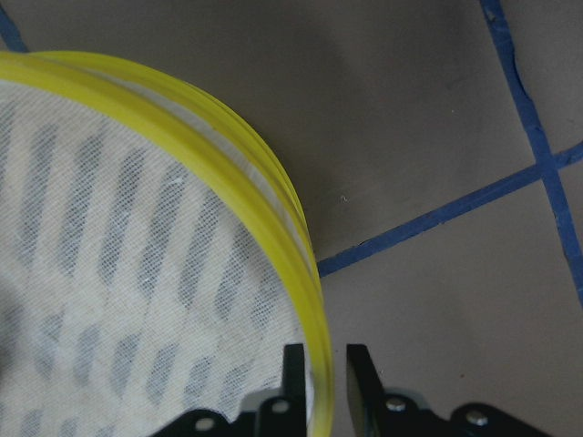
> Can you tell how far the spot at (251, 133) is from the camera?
233 mm
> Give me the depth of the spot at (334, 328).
271 mm
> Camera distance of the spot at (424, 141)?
245 mm
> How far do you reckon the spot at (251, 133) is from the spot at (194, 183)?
94 mm
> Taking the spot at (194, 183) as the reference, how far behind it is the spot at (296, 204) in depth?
98 mm
